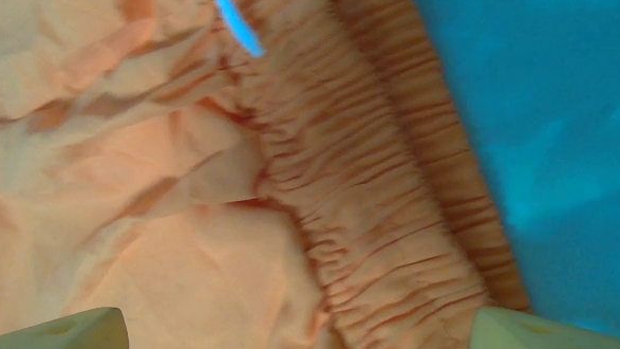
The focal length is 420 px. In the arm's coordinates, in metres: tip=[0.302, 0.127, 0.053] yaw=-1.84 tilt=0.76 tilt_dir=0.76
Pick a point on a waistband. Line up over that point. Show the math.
Waistband: at (382, 189)
Going straight down, the gripper lands at: (370, 287)
Error right in the image: about 0.003 m
Error up in the image: about 0.029 m
Image right, in the arm's axes = (cos(yaw), sin(yaw)) = (cos(-1.84), sin(-1.84)) = (-0.266, -0.964)
Image up, in the arm's axes = (-sin(yaw), cos(yaw)) = (0.964, -0.266)
Move = error right * image right + error up * image up = 0.003 * (-0.266, -0.964) + 0.029 * (0.964, -0.266) = (0.027, -0.011) m
New position = tip + move = (0.302, 0.127) + (0.027, -0.011) = (0.329, 0.116) m
Distance to move = sqrt(0.027^2 + (-0.011)^2) = 0.029 m
Lined up before moving (within 0.02 m)? 0.029 >= 0.02, so no
